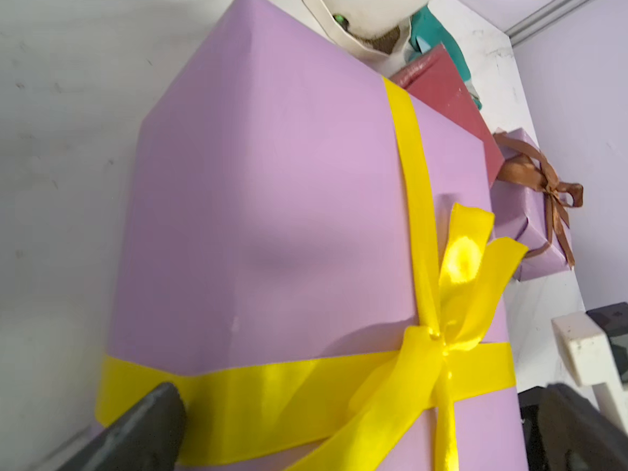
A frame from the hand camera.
The brown bow @ column 522, row 173 sits on which side of the fingers, left or right? Answer in a sentence.
I'm going with right.
Which side of the fingers is the yellow bow @ column 353, row 401 on, and how far over? Tell me briefly.
Something like 5 millimeters to the left.
Check: the large lilac box @ column 263, row 272 lies to the left of the end effector? Write 1 for yes and 0 for no.
1
What's the remaining forward stroke to the large lilac box @ column 263, row 272? Tell me briefly.
Still 21 millimeters.
How far must I push the gripper forward so the fingertips line up with the brown bow @ column 522, row 173? Answer in a sentence.
It's 318 millimeters.
